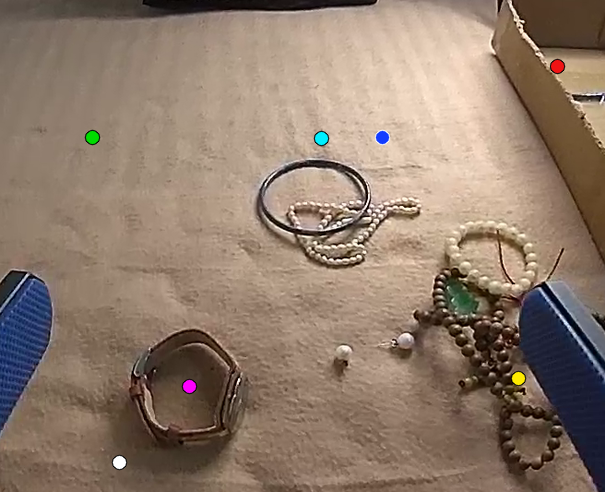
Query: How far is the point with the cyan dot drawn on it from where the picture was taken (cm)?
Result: 40.1 cm
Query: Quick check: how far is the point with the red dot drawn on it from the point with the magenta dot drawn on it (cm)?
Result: 40.4 cm
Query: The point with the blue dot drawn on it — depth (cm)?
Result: 40.5 cm
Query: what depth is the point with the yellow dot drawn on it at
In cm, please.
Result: 29.4 cm
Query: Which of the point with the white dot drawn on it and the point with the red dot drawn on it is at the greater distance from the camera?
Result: the point with the red dot drawn on it
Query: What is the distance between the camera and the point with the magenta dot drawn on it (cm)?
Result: 28.9 cm
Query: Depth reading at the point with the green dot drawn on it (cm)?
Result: 39.2 cm
